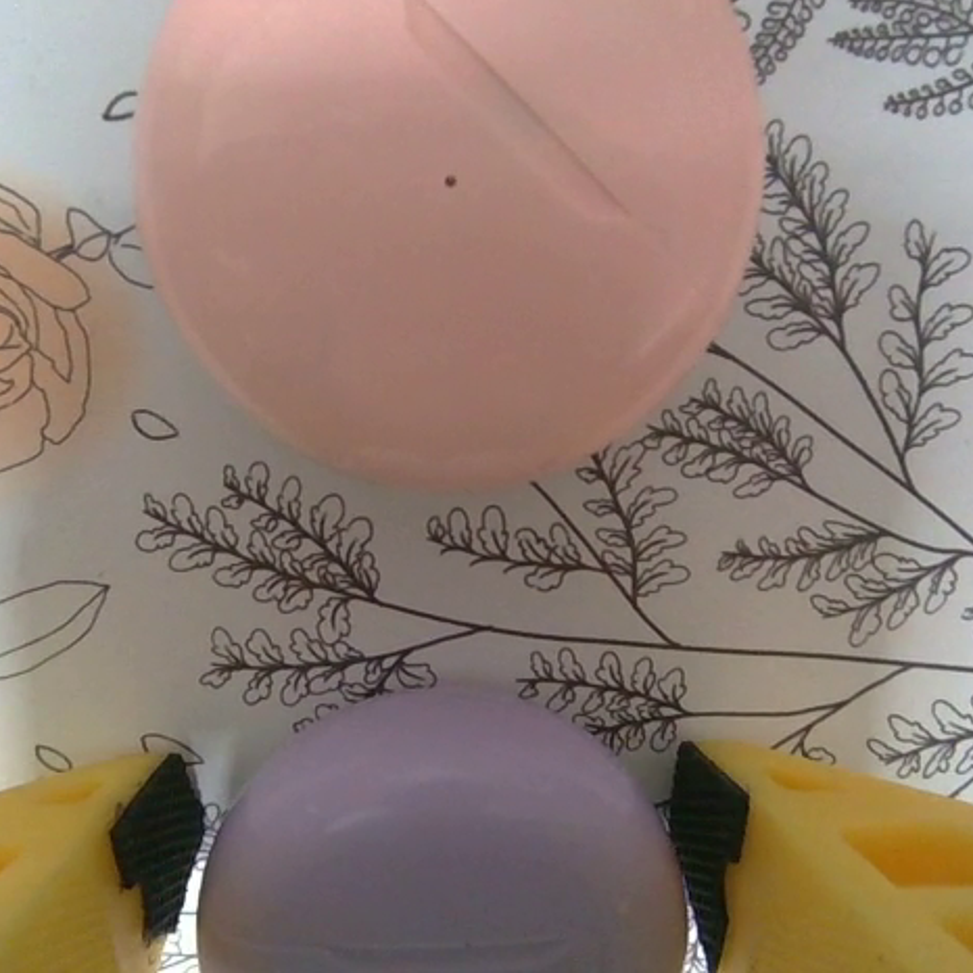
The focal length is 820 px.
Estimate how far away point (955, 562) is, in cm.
8.7
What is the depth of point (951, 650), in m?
0.090
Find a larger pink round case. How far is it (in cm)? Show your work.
Pixel: (449, 201)
Opposite edges: (140, 229), (752, 229)
Size in pixels = 752 − 140 = 612 px
Physical size ≈ 4.7 cm
Distance = focal length × physical size ÷ size in pixels = 820 × 4.7 ÷ 612 = 6.3 cm
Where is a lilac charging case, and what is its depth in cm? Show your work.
Pixel: (449, 832)
Opposite edges: (222, 832), (665, 832)
Size in pixels = 665 − 222 = 443 px
Physical size ≈ 4.4 cm
Distance = focal length × physical size ÷ size in pixels = 820 × 4.4 ÷ 443 = 8.1 cm
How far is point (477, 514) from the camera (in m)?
0.085
